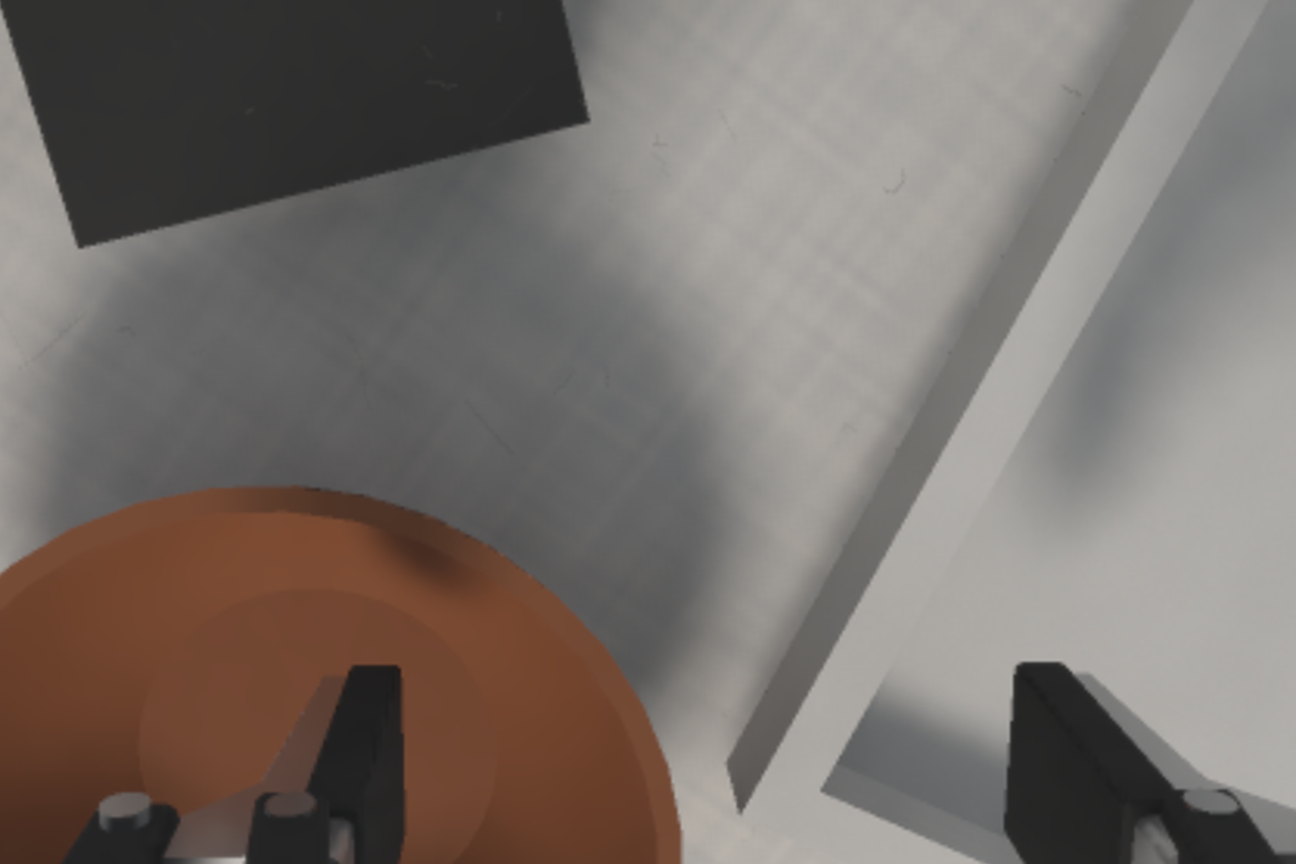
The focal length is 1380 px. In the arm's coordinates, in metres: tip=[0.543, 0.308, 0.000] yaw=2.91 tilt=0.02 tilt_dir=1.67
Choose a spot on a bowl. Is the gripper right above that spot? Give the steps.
Bowl: at (222, 685)
Going straight down, the gripper lands at: (681, 641)
Gap right in the image ≈ -0.064 m
Gap up in the image ≈ -0.005 m
Image right, in the arm's axes = (cos(yaw), sin(yaw)) = (cos(2.91), sin(2.91)) = (-0.973, 0.230)
Image up, in the arm's axes = (-sin(yaw), cos(yaw)) = (-0.230, -0.973)
Move = gap right · image right + gap up · image up = -0.064 · (-0.973, 0.230) + (-0.005) · (-0.230, -0.973) = (0.063, -0.010) m
New position = tip + move = (0.543, 0.308) + (0.063, -0.010) = (0.606, 0.298) m
Length of the move = √(0.063² + (-0.010)²) = 0.064 m
Lined up (within 0.02 m)? 0.064 ≥ 0.02, so no
